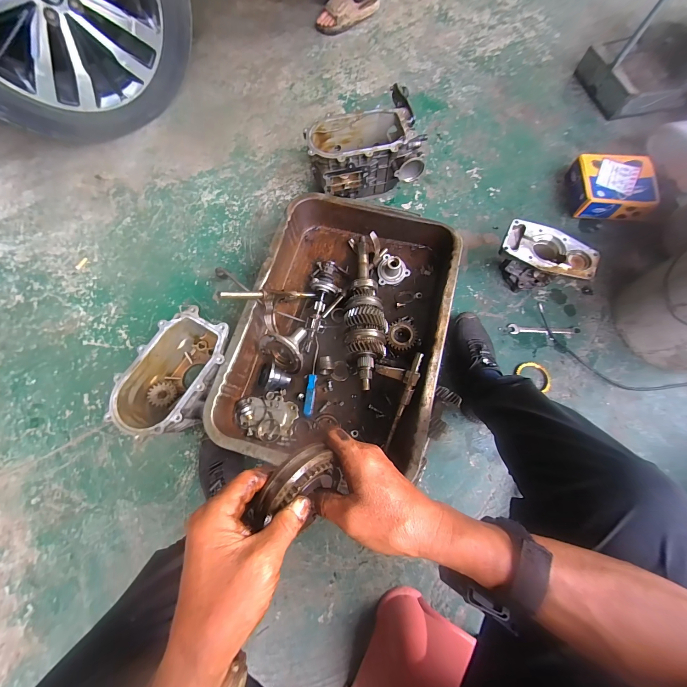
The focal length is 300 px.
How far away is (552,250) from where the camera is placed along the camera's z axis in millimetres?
663

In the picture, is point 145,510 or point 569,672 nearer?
point 569,672

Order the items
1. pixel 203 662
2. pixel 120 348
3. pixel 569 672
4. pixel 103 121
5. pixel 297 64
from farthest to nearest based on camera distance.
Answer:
1. pixel 297 64
2. pixel 103 121
3. pixel 120 348
4. pixel 569 672
5. pixel 203 662

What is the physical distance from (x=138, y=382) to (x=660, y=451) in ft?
3.691

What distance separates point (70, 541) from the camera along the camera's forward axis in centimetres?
62.2

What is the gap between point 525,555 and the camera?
0.219 meters

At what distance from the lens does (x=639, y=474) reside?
0.265m

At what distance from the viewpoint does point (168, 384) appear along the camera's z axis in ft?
2.226

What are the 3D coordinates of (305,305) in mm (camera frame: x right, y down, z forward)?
(-93, -92, 725)

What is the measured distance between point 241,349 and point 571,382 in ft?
2.494

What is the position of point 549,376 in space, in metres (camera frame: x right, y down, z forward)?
(0.477, 0.077, 0.691)

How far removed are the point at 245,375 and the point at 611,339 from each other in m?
0.870

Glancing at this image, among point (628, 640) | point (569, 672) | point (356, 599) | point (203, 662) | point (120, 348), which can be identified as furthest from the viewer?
point (120, 348)

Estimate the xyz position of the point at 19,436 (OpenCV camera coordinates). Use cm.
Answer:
(-74.2, 21.3, 68.3)

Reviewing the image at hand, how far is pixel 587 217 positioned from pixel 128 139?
1.383m

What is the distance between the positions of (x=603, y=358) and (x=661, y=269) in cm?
21.3

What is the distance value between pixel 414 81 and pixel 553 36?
1.633ft

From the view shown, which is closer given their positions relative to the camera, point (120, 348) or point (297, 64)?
point (120, 348)

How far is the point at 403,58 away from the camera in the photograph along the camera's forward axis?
999 millimetres

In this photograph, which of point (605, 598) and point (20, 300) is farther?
point (20, 300)

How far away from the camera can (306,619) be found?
57.4 cm

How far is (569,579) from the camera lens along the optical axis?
0.706 feet

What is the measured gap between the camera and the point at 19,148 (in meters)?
0.939
